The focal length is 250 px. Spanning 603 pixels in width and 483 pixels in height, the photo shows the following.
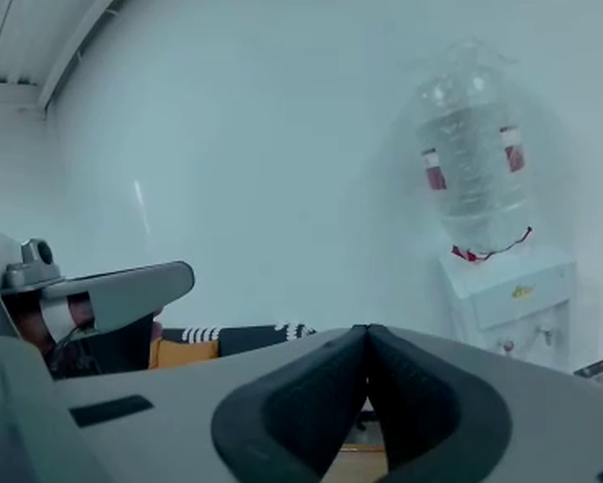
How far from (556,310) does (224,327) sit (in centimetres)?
135.0

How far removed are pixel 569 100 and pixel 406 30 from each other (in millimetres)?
596

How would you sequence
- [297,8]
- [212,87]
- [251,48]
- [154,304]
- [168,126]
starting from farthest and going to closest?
[168,126]
[212,87]
[251,48]
[297,8]
[154,304]

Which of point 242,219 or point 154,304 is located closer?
point 154,304

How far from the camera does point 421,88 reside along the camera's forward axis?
452 millimetres

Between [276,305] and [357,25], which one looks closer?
[357,25]

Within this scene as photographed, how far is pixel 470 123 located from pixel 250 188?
80.8cm

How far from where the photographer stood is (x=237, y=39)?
83.5 cm

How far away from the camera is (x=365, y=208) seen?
0.800 meters

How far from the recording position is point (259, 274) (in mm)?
1075

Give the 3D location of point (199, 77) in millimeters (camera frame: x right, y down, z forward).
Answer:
(-491, -699, 959)

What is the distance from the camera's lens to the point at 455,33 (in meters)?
0.498

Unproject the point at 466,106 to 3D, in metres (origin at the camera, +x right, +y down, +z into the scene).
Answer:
(0.335, -0.280, 0.384)

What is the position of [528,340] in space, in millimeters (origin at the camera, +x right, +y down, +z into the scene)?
(554, 282, 444)

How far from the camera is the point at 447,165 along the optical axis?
456 mm

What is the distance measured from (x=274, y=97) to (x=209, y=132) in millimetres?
346

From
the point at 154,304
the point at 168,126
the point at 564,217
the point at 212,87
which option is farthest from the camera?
the point at 168,126

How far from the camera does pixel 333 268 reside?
3.021 ft

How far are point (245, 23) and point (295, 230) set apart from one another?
0.879 m

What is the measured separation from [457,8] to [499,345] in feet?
3.377

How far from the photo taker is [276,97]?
82.8cm

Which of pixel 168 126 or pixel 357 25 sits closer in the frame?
pixel 357 25

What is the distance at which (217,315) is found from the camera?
1272 mm
